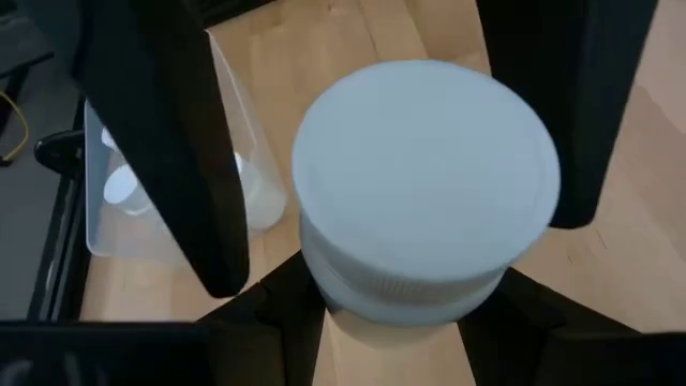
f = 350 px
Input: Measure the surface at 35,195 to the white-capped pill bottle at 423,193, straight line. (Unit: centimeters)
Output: 237.5 centimeters
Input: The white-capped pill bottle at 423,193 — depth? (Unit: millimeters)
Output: 46 millimeters
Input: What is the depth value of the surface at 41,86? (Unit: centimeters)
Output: 224.1 centimeters
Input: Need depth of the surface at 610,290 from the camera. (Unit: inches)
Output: 8.5 inches
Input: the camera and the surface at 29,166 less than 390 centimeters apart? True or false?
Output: true
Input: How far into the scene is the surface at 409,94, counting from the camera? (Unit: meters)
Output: 0.053 meters
